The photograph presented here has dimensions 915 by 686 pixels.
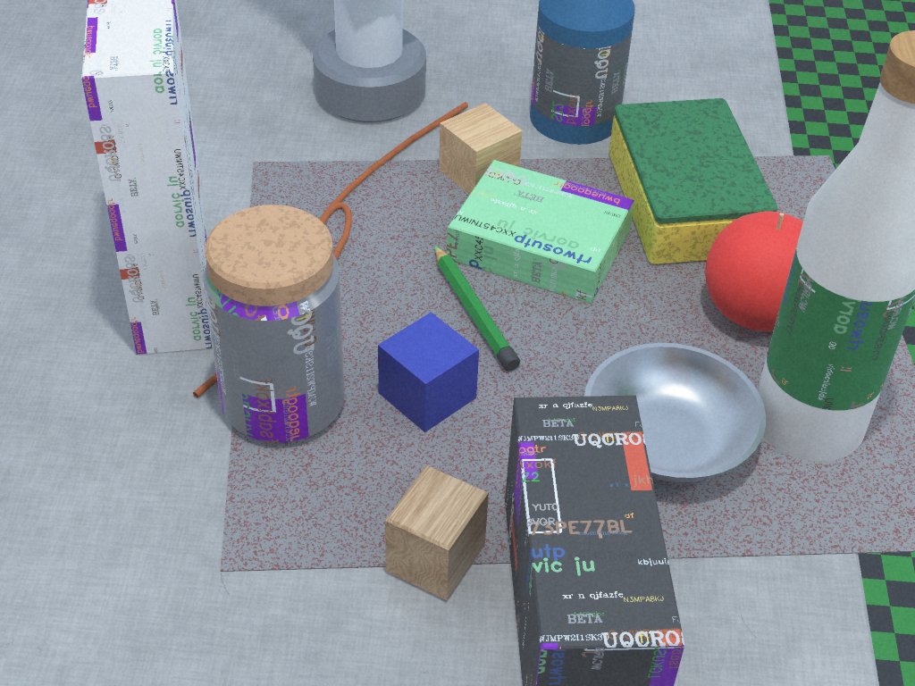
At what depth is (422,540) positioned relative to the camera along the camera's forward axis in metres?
0.62

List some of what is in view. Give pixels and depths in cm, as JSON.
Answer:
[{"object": "block", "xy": [436, 531], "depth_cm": 61.7}]

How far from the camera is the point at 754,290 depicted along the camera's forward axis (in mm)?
735

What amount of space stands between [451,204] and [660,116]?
0.471ft

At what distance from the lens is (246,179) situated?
0.86 m

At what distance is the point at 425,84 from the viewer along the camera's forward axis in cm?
92.8

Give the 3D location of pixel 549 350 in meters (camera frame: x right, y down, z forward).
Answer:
(0.052, 0.004, 0.760)

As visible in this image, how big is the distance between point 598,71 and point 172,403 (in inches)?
13.47

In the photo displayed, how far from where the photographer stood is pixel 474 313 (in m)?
0.77

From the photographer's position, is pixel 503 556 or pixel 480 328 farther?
pixel 480 328

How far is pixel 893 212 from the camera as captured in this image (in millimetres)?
599

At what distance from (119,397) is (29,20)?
388mm

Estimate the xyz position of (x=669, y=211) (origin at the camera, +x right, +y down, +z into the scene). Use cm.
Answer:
(12.3, -7.7, 78.9)

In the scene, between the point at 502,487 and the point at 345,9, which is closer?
the point at 502,487

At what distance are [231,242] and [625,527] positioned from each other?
22.9 cm

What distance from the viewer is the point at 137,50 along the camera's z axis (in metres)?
0.64

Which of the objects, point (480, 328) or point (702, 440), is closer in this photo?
point (702, 440)

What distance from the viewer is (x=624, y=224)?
80.8 cm
